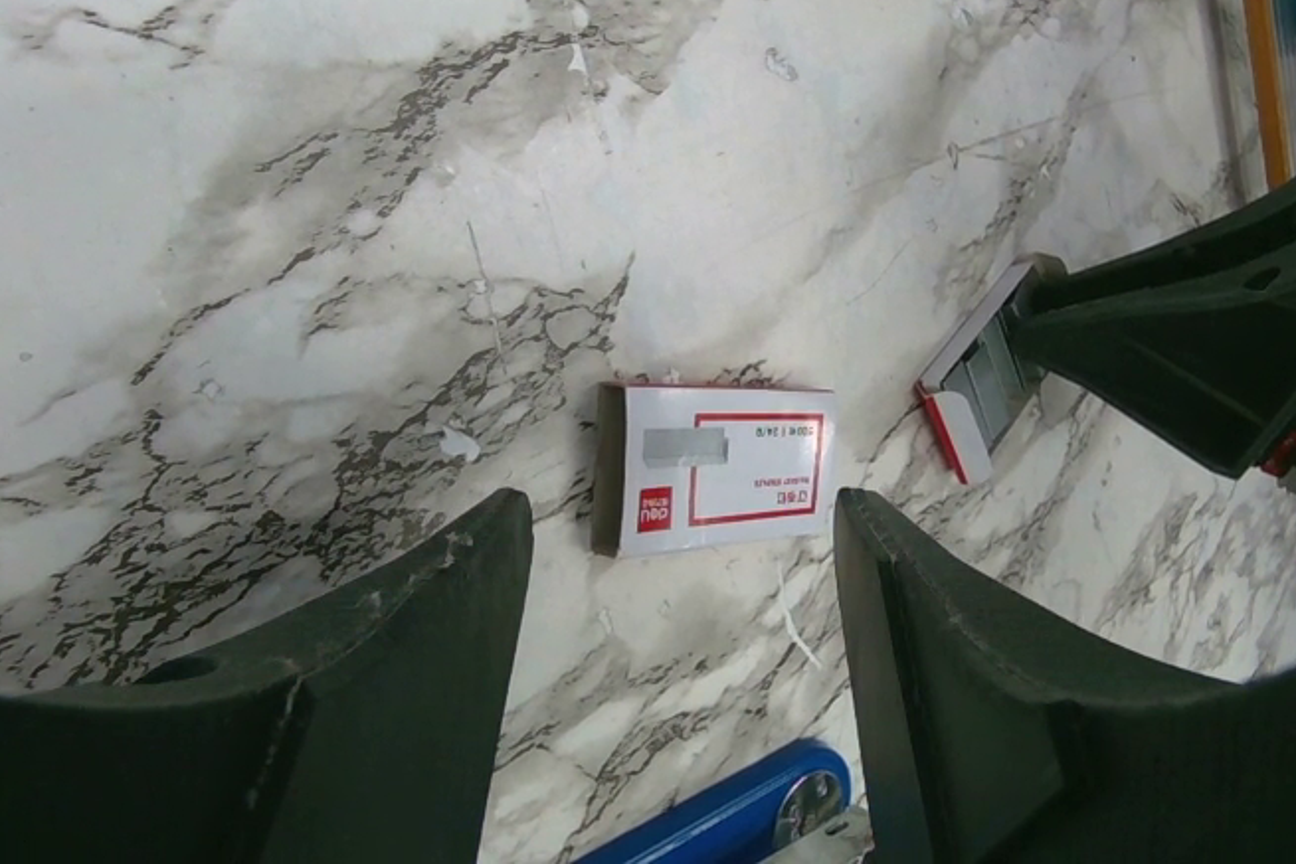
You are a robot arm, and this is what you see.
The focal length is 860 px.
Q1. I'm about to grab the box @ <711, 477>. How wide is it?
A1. 0.038 meters or so.

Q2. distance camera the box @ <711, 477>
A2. Maybe 0.206 meters.

